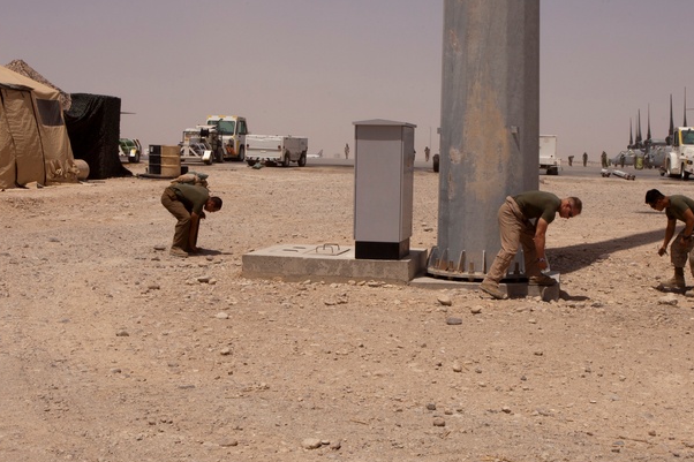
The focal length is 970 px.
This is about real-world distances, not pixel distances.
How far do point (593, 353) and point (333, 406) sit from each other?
2639mm

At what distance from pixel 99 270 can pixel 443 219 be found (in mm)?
3952

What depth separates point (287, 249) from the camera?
11.4m

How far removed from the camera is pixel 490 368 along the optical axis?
747 centimetres

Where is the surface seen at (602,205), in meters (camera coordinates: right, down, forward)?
(5.42, -0.54, 20.53)

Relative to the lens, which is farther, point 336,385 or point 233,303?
point 233,303

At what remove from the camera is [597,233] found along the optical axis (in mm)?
15003

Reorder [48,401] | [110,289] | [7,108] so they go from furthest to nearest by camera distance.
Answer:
[7,108], [110,289], [48,401]

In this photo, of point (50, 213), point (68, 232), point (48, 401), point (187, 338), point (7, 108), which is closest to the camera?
point (48, 401)

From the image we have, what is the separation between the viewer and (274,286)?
10.2 m

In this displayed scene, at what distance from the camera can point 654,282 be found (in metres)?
11.2

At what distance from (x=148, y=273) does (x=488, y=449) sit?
6.06 m

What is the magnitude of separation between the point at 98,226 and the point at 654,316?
991cm

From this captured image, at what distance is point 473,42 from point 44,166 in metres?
17.7

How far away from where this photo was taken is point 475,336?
8338 mm

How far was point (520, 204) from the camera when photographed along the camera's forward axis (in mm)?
9992

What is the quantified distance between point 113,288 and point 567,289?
16.0 ft

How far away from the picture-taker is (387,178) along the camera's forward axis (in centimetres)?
1049

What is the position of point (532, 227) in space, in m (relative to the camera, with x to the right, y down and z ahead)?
(1.93, -0.04, 10.11)

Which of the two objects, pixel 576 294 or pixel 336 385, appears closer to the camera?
pixel 336 385

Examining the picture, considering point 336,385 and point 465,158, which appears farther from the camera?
point 465,158

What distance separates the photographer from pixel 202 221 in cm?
1659

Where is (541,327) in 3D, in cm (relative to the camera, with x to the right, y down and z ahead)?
(175, 87, 871)
